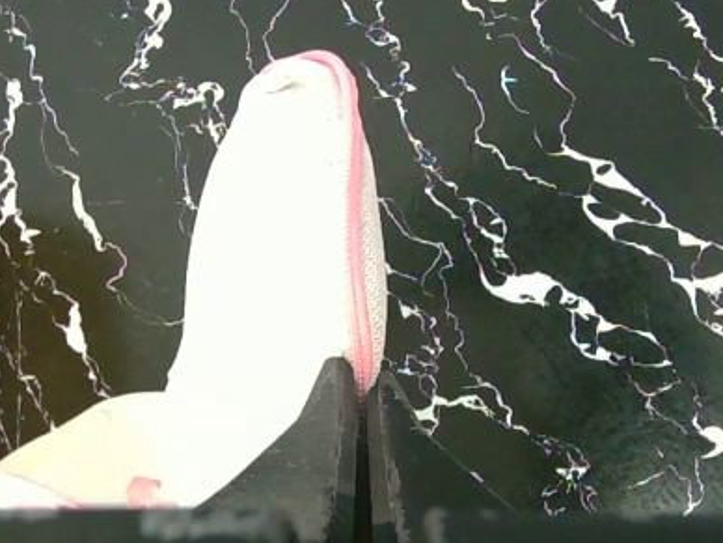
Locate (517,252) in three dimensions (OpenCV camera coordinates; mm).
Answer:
(71, -8, 333)

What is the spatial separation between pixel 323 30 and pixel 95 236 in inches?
6.62

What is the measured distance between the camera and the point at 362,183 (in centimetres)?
14.8

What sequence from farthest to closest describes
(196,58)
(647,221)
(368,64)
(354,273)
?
(196,58), (368,64), (647,221), (354,273)

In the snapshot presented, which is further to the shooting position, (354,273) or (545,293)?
(545,293)

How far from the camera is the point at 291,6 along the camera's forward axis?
40.4cm

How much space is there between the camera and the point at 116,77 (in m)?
0.431

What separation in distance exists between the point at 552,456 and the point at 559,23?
8.03 inches

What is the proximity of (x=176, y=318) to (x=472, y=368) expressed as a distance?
0.512 feet

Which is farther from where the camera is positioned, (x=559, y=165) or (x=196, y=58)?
(x=196, y=58)

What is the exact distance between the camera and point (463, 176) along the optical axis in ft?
1.147

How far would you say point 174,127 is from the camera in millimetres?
409

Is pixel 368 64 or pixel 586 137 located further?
pixel 368 64

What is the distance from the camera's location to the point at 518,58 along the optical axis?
35.5 centimetres

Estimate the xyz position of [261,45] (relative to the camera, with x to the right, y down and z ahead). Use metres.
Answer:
(-0.055, -0.123, 0.404)

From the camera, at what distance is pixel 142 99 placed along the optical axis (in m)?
0.421

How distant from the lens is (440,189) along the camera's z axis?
0.352 metres

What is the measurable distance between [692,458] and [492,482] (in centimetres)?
8.2

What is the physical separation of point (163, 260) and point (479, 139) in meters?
0.177

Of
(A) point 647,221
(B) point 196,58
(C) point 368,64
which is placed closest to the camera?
(A) point 647,221

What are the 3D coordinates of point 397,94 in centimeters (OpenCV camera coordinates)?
(1.8, -8.9, 37.1)

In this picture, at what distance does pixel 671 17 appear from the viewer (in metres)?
0.337

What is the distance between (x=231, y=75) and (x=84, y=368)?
178 mm
